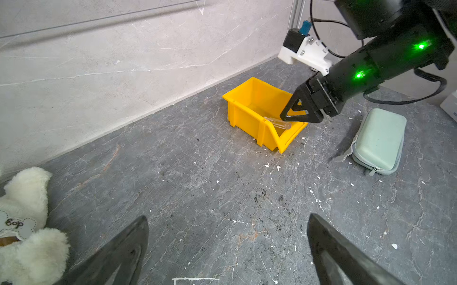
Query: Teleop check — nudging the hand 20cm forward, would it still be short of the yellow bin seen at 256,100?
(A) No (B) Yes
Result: (B) Yes
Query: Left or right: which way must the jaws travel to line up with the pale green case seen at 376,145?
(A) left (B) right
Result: (B) right
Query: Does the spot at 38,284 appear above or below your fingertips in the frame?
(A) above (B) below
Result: (B) below
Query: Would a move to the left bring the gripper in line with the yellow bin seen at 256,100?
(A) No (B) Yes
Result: (A) No
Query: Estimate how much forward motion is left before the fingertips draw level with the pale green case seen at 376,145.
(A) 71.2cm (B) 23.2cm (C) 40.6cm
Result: (B) 23.2cm
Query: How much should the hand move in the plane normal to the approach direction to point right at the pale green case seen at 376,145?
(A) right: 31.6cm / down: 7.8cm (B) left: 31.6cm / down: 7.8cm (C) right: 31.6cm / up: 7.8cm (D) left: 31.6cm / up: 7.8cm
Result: (A) right: 31.6cm / down: 7.8cm
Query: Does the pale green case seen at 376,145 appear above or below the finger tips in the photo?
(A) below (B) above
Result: (B) above
